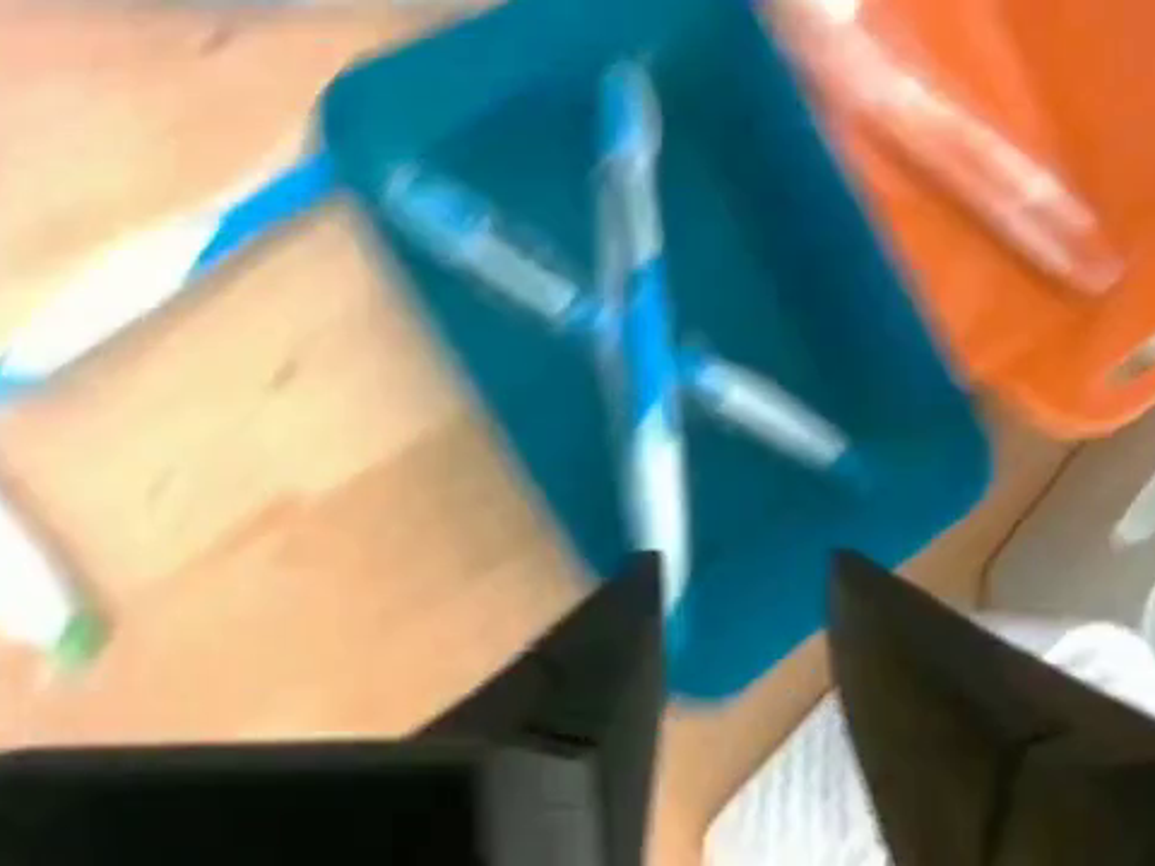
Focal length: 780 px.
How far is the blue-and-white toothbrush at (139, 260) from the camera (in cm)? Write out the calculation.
Physical size ≈ 2.2 cm
Edges: (125, 238), (166, 301)
Apparent size = √((166 - 125)² + (301 - 238)²) = 75 px
Depth = focal length × physical size / apparent size = 780 × 2.2 / 75 = 22.9 cm
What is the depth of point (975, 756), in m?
0.064
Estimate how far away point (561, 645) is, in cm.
7.6
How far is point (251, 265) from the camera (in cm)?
23.0
